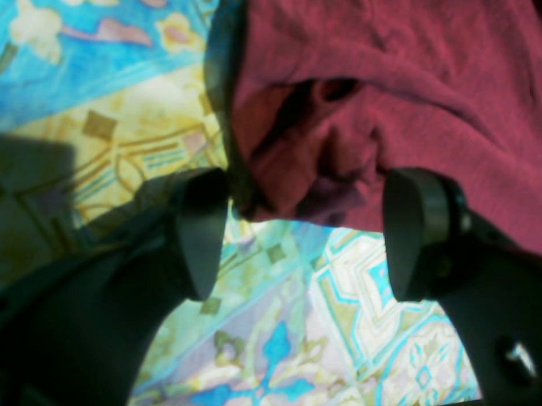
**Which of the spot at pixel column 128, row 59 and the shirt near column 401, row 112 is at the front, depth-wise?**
the spot at pixel column 128, row 59

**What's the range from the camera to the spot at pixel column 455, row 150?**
14.6 cm

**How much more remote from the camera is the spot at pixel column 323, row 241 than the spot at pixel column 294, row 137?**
2.7 cm

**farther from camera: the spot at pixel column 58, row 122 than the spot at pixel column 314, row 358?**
nope

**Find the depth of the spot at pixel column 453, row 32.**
14.0 cm

